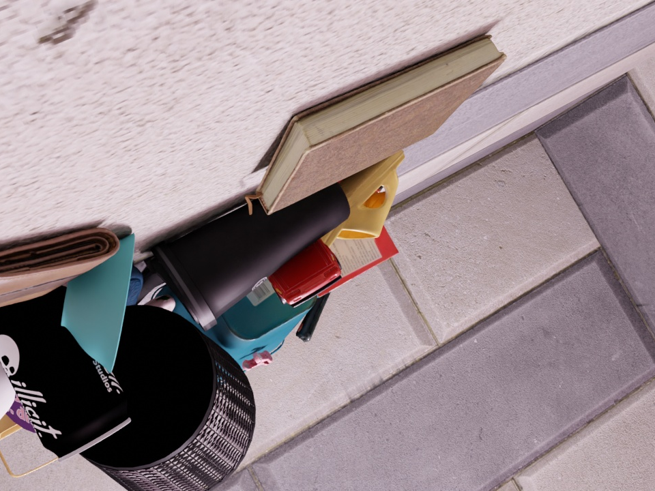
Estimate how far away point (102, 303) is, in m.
0.512
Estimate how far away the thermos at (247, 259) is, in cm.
69.0
